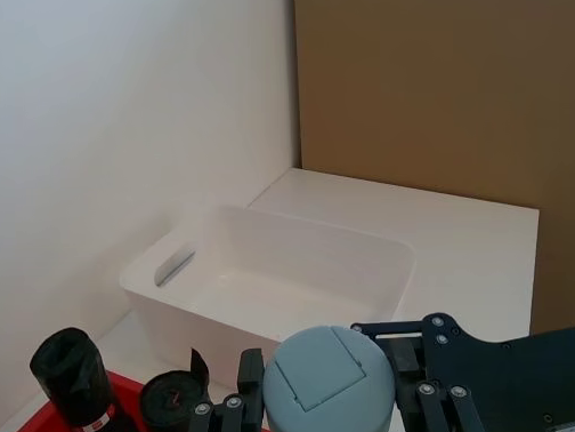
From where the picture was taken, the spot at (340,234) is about fifty-five centimetres away.
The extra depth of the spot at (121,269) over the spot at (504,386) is forty centimetres.
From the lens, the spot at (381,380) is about seventeen centimetres away.
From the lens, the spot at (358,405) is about sixteen centimetres away.
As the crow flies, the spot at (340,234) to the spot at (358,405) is thirty-nine centimetres.
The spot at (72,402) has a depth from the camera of thirty-four centimetres.
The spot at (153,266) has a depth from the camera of fifty-five centimetres.
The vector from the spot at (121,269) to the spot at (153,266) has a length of seven centimetres.
